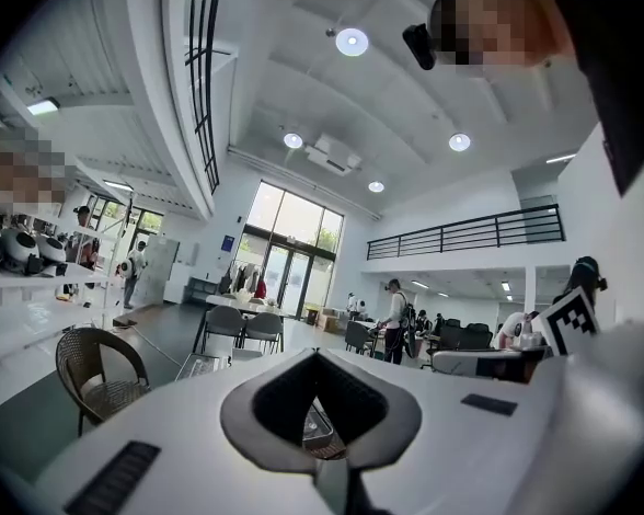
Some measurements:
Prompt: How far back from the lens is pixel (364, 212), in meters? Return JSON.
Response: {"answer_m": 6.23}

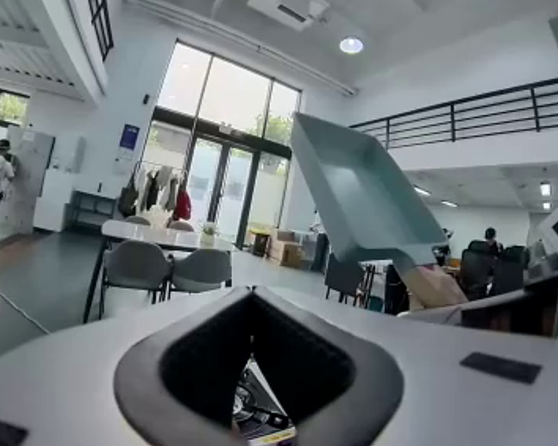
Prompt: How far back from the lens is pixel (145, 254), in meters? Return JSON.
Response: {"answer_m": 1.43}

